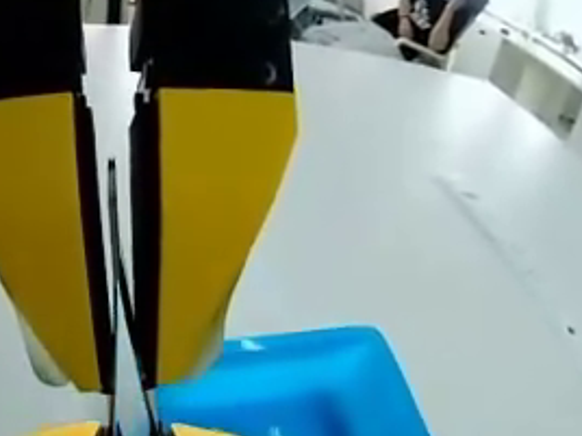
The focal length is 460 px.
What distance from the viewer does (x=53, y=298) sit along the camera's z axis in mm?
57

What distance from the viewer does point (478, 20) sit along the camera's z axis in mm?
3009

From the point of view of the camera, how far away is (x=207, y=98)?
60 mm

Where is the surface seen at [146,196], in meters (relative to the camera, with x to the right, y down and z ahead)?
(-0.020, -0.003, 0.062)

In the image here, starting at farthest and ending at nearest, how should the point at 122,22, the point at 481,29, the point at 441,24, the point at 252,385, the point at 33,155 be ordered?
the point at 481,29
the point at 441,24
the point at 122,22
the point at 252,385
the point at 33,155

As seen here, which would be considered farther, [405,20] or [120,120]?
[405,20]

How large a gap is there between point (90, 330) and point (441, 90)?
0.922 m

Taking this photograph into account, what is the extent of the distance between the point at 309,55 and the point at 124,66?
1.168ft

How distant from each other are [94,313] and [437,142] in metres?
0.628

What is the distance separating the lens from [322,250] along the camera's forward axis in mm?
363

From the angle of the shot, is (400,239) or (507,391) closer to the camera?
(507,391)

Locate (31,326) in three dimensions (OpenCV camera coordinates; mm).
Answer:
(-36, 16, 57)

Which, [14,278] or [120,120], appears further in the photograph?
[120,120]

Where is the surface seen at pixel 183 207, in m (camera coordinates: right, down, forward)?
(-0.015, -0.002, 0.062)

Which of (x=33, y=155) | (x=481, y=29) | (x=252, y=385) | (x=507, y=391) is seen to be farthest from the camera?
(x=481, y=29)

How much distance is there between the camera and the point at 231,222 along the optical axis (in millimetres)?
65

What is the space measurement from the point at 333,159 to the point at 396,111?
23.8 centimetres

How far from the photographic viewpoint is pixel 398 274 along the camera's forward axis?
1.209 ft

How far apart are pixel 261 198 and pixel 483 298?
0.369 m

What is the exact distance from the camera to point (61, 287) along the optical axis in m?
0.057

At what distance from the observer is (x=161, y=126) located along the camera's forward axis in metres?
0.059

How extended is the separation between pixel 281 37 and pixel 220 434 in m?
0.086

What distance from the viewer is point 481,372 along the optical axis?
0.311 meters
